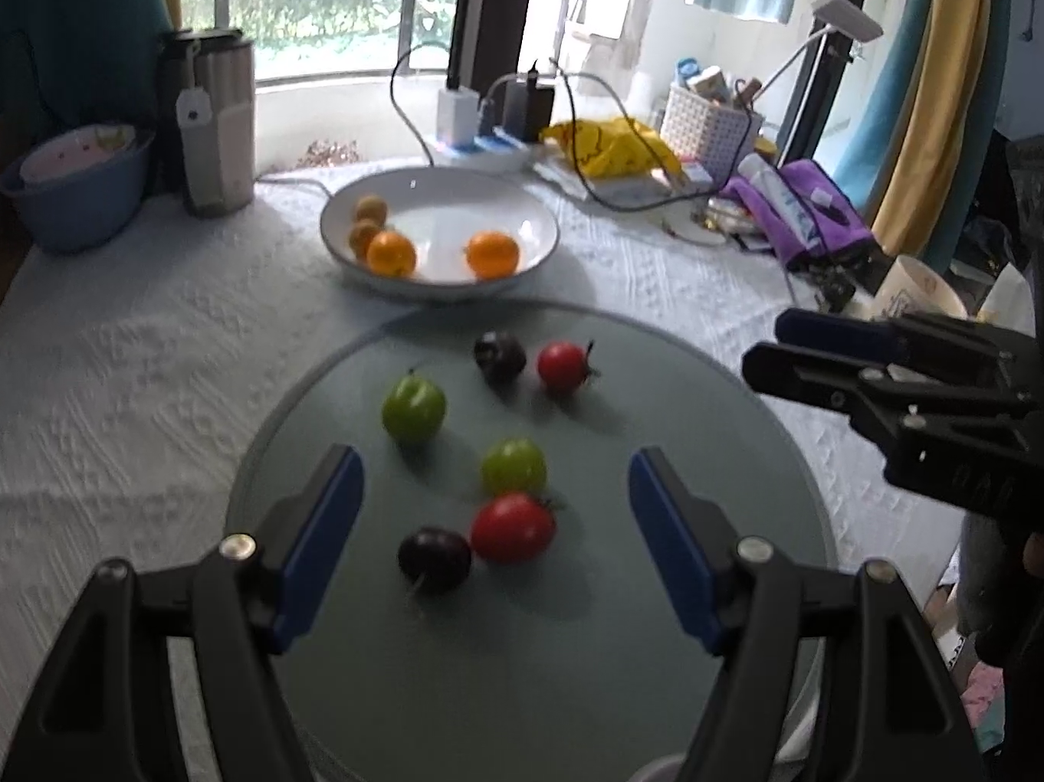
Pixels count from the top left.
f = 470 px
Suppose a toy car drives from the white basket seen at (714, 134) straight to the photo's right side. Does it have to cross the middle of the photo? No.
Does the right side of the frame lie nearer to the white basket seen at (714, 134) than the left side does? Yes.
